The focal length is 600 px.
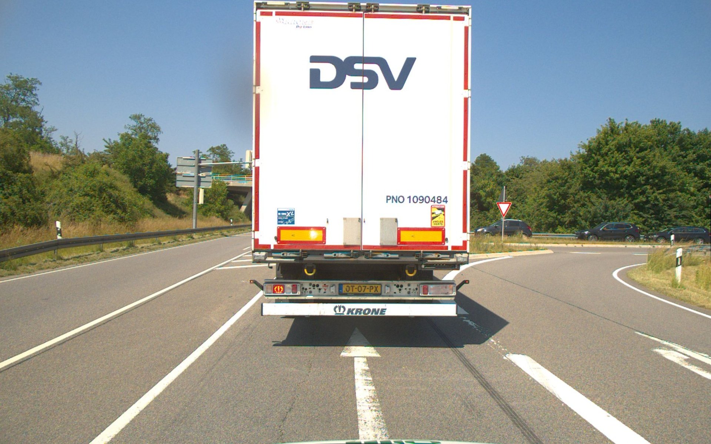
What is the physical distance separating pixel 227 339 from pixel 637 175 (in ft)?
168

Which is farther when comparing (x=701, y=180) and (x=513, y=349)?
(x=701, y=180)

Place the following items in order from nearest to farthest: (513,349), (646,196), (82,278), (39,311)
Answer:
1. (513,349)
2. (39,311)
3. (82,278)
4. (646,196)

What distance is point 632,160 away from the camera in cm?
5217

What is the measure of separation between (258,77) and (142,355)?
10.8ft

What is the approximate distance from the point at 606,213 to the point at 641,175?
4.85 metres

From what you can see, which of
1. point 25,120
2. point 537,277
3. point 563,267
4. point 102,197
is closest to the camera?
point 537,277

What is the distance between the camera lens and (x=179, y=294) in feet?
39.3

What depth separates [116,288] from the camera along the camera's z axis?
506 inches

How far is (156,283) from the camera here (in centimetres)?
1406

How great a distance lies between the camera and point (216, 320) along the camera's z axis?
9071 mm

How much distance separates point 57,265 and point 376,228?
46.1 ft

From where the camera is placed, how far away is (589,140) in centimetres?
5261

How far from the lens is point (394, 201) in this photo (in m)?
7.19

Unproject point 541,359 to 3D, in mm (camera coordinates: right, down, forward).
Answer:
(2048, 1531, 6798)

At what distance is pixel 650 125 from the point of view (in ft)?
172

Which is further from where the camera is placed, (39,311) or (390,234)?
(39,311)

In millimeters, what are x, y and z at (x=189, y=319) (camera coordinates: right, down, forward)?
(-2636, 1477, 9196)

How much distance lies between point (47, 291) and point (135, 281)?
2.41 metres

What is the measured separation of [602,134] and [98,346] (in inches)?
2074

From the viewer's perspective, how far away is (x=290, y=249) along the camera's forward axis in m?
6.96

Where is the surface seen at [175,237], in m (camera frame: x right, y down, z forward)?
(-10.91, 1.09, 35.06)
